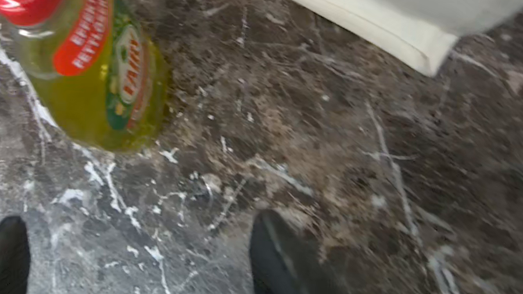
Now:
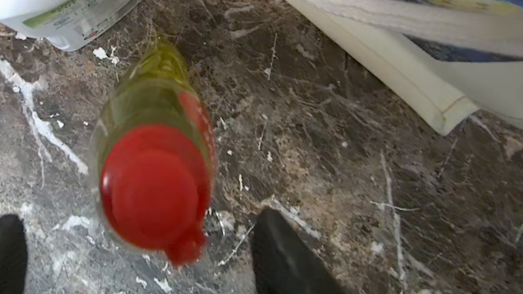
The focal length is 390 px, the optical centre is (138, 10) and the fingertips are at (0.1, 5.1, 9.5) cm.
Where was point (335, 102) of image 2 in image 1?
[309, 59]
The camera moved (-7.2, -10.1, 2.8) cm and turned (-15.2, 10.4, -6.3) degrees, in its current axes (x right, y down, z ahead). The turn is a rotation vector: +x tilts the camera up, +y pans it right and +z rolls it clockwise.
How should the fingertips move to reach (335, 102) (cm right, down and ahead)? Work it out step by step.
Same point in image 1: (309, 59)
Lens distortion: small
Corrected for the turn = (309, 59) rotated by (15.2, -10.4, 6.3) degrees = (229, -31)
Shift in y = -31 - 102 = -133 px
Pixels from centre = -31 - 10 = -41 px
Depth = (focal length * move down - pixels from centre * move ahead) / shift = (390 * (-10.1) - (-41) * 2.8) / (-133) = (-3939 - (-114.8)) / (-133) = -3824.2 / (-133) = 28.8 cm
Right of the camera: about 14.5 cm
Down from the camera: about 6.3 cm
From the fingertips = (right, down, depth) - fingertips = (14.5, 6.3, 28.8) - (0.1, 5.1, 9.5) = (14.4, 1.2, 19.3) cm
Would the fingertips close on that exact spot? no
